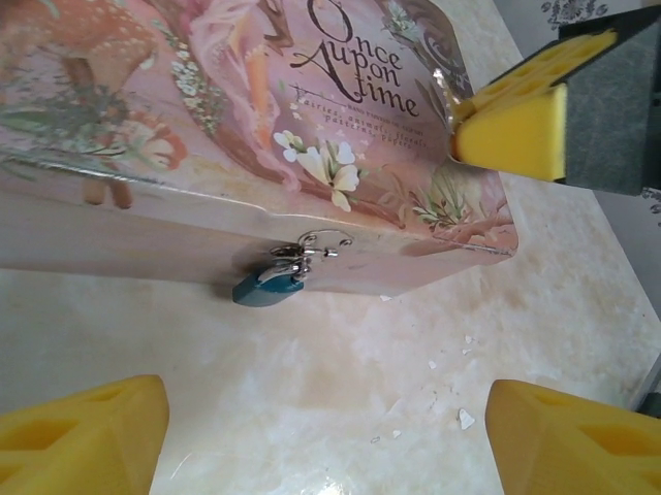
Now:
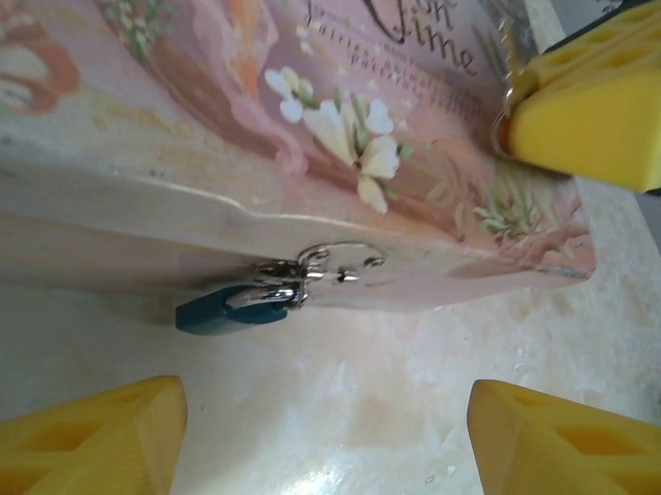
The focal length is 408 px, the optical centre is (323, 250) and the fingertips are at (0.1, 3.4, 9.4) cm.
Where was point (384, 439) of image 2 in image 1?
[333, 404]
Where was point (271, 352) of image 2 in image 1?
[232, 327]
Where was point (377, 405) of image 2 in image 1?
[326, 376]
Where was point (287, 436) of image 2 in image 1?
[245, 395]
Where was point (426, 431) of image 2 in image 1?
[372, 400]
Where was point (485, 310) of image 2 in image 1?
[433, 302]
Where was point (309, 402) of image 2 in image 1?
[265, 369]
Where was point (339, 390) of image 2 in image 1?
[292, 361]
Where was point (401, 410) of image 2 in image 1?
[348, 381]
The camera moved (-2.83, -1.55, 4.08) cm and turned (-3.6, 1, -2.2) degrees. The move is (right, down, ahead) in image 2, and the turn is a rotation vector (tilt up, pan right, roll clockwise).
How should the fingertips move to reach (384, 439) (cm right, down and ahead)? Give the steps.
Same point in image 1: (333, 404)
Lens distortion: small
Corrected for the turn = (333, 404) rotated by (3.6, -1, 2.2) degrees = (320, 375)
Shift in x = 320 − 384 = -64 px
Pixels from centre = 320 − 323 = -3 px
Depth = (focal length × move right − pixels from centre × move ahead) / shift = (408 × (-2.83) − (-3) × 4.08) / (-64) = (-1154.64 − (-12.24)) / (-64) = -1142.4 / (-64) = 17.9 cm
Right of the camera = (x − centre x) × depth / focal length = (384 − 323) × 17.9 / 408 = 2.7 cm
Down from the camera = (y − centre y) × depth / focal length = (439 − 250) × 17.9 / 408 = 8.3 cm
From the fingertips = (right, down, depth) − fingertips = (2.7, 8.3, 17.9) − (0.1, 3.4, 9.4) = (2.6, 4.9, 8.5) cm
Between the fingers? no
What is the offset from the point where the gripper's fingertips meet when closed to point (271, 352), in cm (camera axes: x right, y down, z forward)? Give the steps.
Same point in image 1: (232, 327)
Lens distortion: small
Corrected for the turn = (232, 327) rotated by (3.6, -1, 2.2) degrees = (223, 297)
Shift in y = 297 − 352 = -55 px
Pixels from centre = 297 − 250 = 47 px
Depth = (focal length × move down − pixels from centre × move ahead) / shift = (408 × (-1.55) − 47 × 4.08) / (-55) = (-632.4 − 191.76) / (-55) = -824.16 / (-55) = 15.0 cm
Right of the camera = (x − centre x) × depth / focal length = (271 − 323) × 15.0 / 408 = -1.9 cm
Down from the camera = (y − centre y) × depth / focal length = (352 − 250) × 15.0 / 408 = 3.8 cm
From the fingertips = (right, down, depth) − fingertips = (-1.9, 3.8, 15.0) − (0.1, 3.4, 9.4) = (-2.0, 0.4, 5.6) cm
Between the fingers? no
